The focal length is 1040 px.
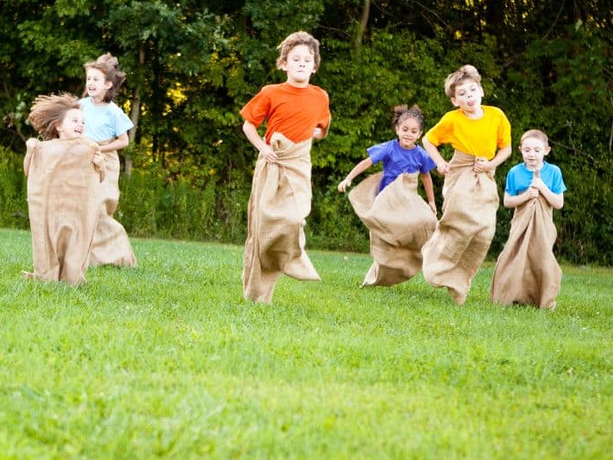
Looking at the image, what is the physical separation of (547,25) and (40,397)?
62.8ft

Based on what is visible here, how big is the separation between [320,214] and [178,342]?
1490 centimetres

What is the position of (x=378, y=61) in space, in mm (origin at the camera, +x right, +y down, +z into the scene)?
(1464, -3447, 21203)

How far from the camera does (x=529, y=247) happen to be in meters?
10.1

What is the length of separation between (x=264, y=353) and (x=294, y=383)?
0.69 meters

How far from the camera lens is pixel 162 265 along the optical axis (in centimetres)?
1180

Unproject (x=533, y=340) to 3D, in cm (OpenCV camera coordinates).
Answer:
(157, 76, 716)

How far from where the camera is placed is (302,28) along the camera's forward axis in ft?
67.1

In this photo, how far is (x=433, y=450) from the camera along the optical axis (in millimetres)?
4140

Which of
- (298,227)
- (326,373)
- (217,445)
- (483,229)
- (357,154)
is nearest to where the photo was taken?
(217,445)

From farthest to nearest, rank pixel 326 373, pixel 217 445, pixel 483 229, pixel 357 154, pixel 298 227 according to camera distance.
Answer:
1. pixel 357 154
2. pixel 483 229
3. pixel 298 227
4. pixel 326 373
5. pixel 217 445

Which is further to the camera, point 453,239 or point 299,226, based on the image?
point 453,239

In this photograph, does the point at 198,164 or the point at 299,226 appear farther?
the point at 198,164

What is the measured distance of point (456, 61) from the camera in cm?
2143

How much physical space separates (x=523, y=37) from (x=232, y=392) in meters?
18.6

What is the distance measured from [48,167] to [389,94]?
1292 centimetres

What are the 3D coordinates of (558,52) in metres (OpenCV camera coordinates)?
(5.10, -3.59, 20.95)

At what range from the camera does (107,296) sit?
324 inches

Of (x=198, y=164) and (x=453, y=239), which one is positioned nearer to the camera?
(x=453, y=239)

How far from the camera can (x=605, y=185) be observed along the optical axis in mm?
20171

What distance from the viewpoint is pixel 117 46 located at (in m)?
21.5

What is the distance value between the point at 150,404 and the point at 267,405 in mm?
524

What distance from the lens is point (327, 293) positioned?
9966 mm
